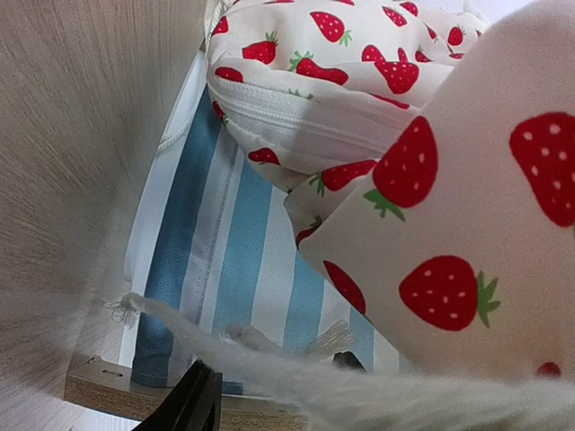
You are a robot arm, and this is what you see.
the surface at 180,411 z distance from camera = 0.060 m
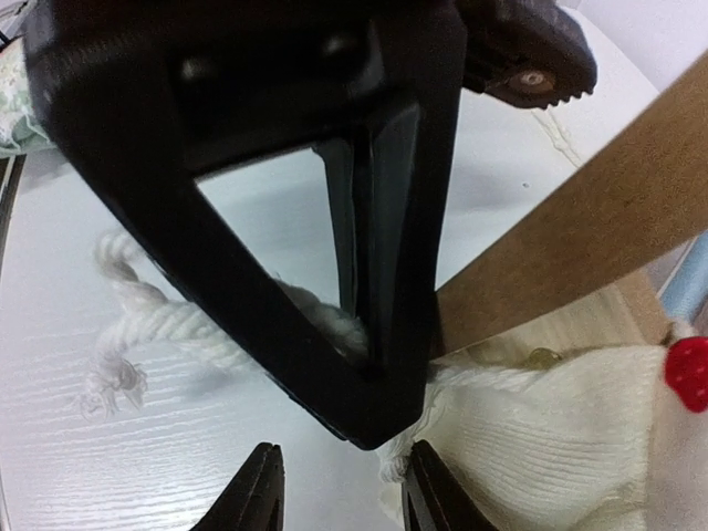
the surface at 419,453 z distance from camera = 0.083 m
